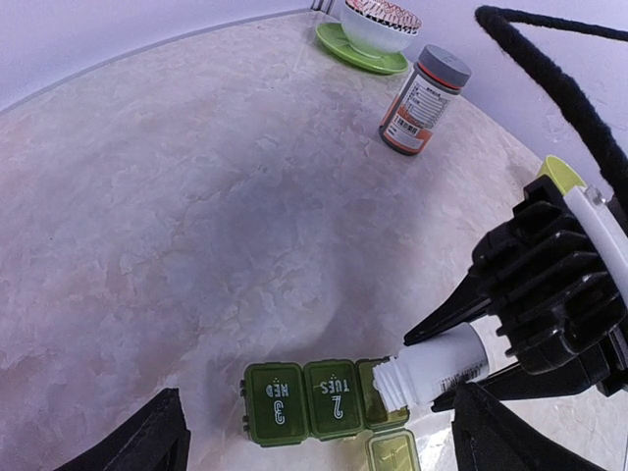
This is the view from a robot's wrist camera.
Pick the nearer of the white plastic pill bottle at (x=434, y=368) and the brown bottle at (x=424, y=101). Reply in plain English. That would be the white plastic pill bottle.
Compare the depth of the table at (x=197, y=196) and the point at (x=241, y=409); which is closer to the camera? Reply in plain English. The point at (x=241, y=409) is nearer the lens.
Which is further into the scene, the point at (x=274, y=198) or the point at (x=385, y=136)? Reply in plain English. The point at (x=385, y=136) is farther.
